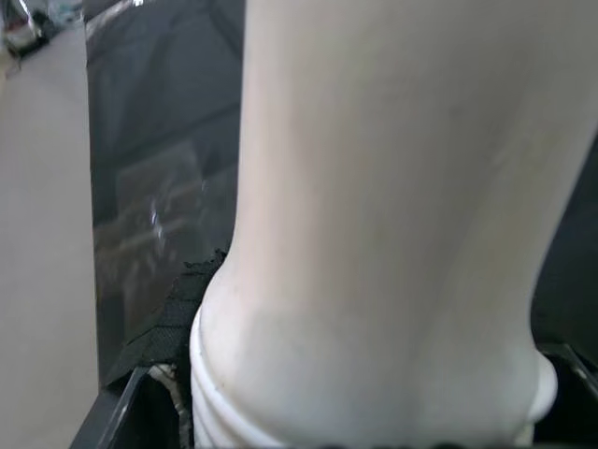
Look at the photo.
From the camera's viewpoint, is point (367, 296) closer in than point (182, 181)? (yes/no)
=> yes
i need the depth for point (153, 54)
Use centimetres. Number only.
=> 39.3
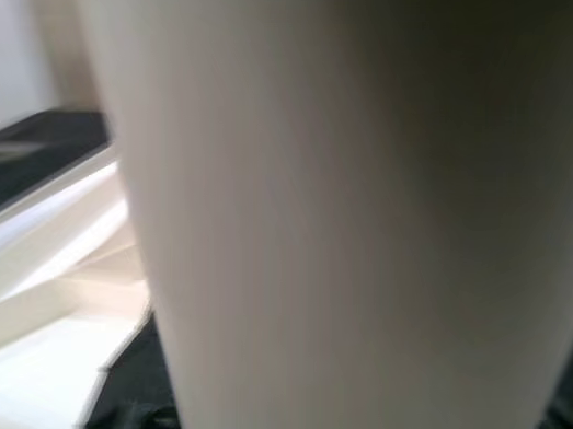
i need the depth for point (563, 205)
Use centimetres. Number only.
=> 4.4
